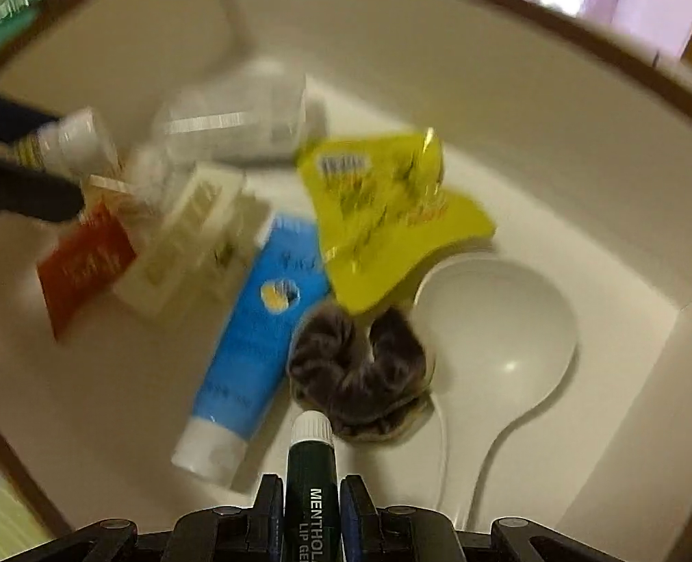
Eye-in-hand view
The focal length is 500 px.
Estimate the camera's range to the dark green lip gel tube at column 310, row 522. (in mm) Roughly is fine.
109 mm.
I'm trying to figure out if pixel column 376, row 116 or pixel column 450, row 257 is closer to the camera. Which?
Should be pixel column 450, row 257.
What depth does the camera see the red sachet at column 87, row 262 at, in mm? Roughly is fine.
Somewhere near 240 mm.
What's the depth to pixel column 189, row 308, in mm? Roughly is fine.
Approximately 235 mm.
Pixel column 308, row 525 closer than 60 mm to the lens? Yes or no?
no
